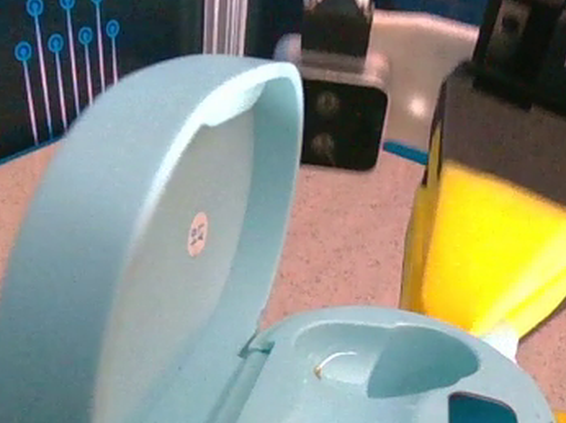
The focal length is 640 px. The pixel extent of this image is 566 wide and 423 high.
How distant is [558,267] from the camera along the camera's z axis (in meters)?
0.153

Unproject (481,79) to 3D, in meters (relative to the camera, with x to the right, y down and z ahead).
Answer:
(0.059, -0.040, 0.184)

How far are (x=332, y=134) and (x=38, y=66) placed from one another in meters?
0.503

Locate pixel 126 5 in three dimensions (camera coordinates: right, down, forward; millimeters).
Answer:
(-164, -221, 712)

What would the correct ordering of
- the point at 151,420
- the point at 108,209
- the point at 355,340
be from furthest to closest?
1. the point at 355,340
2. the point at 151,420
3. the point at 108,209

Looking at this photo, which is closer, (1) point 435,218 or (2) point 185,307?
(2) point 185,307

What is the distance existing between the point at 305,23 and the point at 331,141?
0.042 metres

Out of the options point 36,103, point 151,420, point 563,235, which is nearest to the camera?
point 151,420

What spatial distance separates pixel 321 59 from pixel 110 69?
562 mm

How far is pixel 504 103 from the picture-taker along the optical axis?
0.169m

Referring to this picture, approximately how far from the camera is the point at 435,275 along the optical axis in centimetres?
14.5

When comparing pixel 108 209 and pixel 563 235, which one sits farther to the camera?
pixel 563 235

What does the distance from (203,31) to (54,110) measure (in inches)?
9.23

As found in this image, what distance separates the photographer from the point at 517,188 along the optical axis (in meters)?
0.143

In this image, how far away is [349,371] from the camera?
0.086m

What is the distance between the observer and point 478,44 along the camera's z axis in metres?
0.189

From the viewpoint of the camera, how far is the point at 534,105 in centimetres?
17.6

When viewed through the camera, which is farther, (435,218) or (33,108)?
(33,108)

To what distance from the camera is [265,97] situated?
0.265 ft

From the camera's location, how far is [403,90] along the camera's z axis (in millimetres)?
222

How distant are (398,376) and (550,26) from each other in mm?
133

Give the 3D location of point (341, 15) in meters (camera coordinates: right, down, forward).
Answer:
(0.019, -0.064, 0.209)
